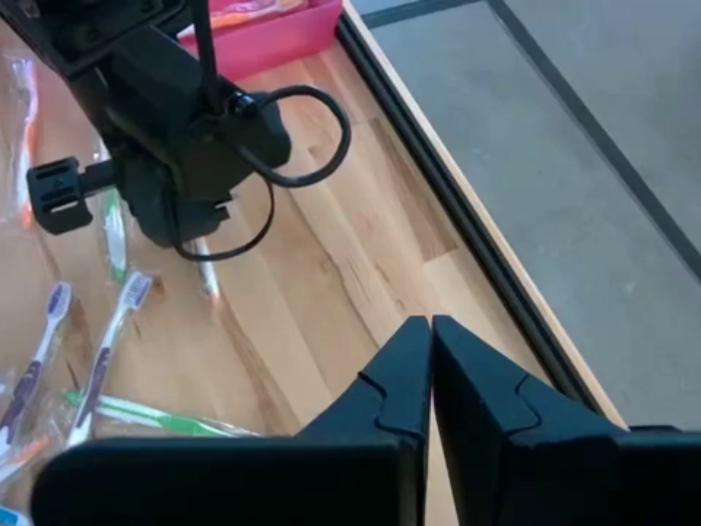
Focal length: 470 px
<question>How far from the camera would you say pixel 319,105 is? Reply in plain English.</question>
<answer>Approximately 518 mm.</answer>
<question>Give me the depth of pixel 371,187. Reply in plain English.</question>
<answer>Roughly 485 mm from the viewpoint.</answer>
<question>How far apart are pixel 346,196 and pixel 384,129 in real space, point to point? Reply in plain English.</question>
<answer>About 95 mm, straight-line.</answer>
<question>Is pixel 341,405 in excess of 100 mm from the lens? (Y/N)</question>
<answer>N</answer>
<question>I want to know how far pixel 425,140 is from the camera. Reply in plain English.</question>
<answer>498 mm or so.</answer>
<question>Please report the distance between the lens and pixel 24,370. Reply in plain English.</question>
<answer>Close to 394 mm.</answer>
